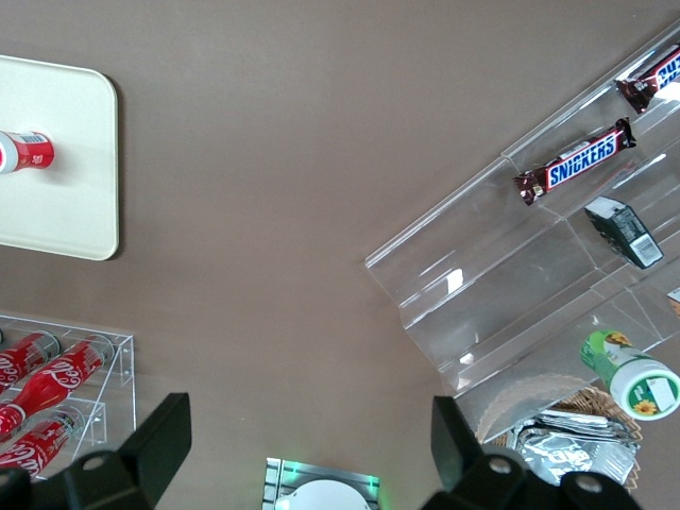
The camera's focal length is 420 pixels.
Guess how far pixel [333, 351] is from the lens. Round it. 65cm
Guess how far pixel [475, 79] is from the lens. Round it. 52cm
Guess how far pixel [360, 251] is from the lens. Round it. 60cm
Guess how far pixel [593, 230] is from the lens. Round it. 56cm
